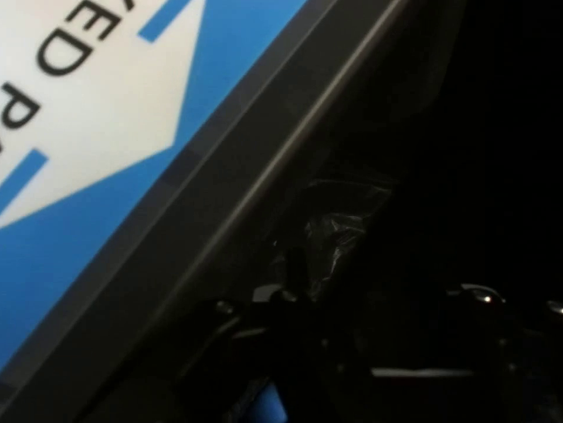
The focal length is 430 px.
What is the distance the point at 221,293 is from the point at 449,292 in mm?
69

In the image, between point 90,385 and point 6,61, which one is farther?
point 6,61

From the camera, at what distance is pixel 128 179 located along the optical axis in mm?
114

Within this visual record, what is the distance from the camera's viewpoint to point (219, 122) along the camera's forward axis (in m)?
0.12

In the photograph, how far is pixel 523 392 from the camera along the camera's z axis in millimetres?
79

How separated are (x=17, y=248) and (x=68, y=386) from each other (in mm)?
38

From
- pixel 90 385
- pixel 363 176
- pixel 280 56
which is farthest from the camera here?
pixel 363 176

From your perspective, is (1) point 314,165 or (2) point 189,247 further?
(1) point 314,165

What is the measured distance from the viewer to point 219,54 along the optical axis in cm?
12.3

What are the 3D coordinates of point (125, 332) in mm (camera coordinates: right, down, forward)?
(-37, 29, 103)

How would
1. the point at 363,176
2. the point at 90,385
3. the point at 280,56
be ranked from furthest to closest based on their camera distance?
the point at 363,176 > the point at 280,56 > the point at 90,385

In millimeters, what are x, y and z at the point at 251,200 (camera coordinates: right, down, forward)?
(-8, -3, 111)

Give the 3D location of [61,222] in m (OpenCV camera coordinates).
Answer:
(-0.057, 0.003, 0.113)

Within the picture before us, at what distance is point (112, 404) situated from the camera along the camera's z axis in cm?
8.4

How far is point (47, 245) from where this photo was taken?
111 millimetres

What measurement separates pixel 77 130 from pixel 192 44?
0.04 m

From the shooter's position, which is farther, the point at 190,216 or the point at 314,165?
the point at 314,165

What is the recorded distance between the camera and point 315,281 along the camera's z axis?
1.588 feet

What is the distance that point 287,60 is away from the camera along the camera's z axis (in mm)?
120

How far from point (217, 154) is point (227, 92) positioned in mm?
18

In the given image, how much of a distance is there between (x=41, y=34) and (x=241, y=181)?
0.08 m

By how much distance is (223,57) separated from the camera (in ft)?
0.40

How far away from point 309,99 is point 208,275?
5.4 cm
